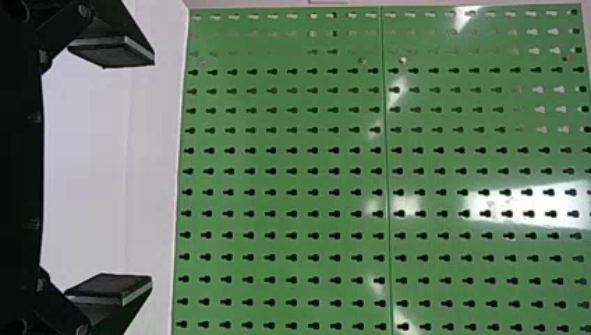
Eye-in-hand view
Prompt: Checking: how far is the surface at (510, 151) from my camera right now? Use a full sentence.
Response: In camera coordinates, the surface at (510, 151) has a depth of 65.3 centimeters.

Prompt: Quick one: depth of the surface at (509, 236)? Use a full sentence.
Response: The camera depth at the surface at (509, 236) is 63.6 centimeters.

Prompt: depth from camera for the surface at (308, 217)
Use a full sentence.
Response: From the lens, the surface at (308, 217) is about 64.4 centimeters away.

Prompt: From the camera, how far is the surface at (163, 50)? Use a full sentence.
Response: From where the picture was taken, the surface at (163, 50) is about 60.2 centimeters away.

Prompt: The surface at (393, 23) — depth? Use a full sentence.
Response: Measured from the camera, the surface at (393, 23) is 70.3 centimeters away.

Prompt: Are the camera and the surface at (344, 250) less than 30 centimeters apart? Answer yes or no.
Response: no

